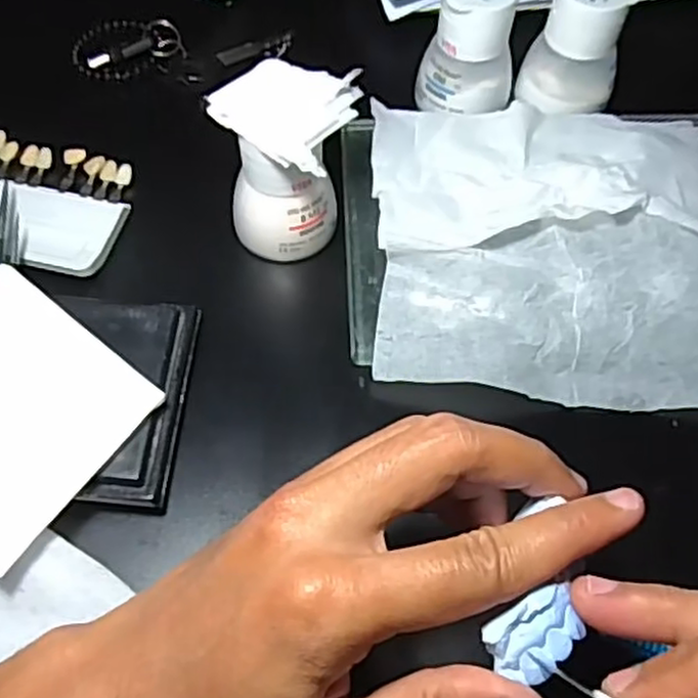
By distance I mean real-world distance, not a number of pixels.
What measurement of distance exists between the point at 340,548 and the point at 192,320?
0.555 ft

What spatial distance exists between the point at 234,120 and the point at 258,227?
51mm

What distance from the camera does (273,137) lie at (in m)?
0.315

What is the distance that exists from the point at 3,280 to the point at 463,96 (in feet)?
0.814

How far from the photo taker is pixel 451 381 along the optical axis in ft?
1.042

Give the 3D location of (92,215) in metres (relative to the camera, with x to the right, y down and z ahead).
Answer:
(-0.126, -0.063, 0.369)

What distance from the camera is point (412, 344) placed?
32.7 centimetres

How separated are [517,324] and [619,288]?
0.048m

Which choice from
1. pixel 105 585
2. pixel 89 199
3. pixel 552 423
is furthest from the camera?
pixel 89 199

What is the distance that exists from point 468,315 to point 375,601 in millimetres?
189

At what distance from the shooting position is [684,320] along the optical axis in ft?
1.094

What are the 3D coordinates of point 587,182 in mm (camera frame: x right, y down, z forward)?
(112, -76, 368)

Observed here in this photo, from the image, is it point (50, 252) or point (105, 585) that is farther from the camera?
point (50, 252)

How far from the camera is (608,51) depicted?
0.407m

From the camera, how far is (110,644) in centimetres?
20.6

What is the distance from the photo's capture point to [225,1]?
46.7 centimetres

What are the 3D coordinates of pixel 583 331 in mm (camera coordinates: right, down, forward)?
(103, -6, 334)

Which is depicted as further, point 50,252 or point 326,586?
point 50,252

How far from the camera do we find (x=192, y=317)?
332mm

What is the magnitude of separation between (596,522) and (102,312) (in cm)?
22.6

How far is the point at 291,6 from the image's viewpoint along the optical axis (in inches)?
18.64

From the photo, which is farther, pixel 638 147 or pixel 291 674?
pixel 638 147

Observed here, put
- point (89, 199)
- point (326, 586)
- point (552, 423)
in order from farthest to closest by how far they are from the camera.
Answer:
1. point (89, 199)
2. point (552, 423)
3. point (326, 586)
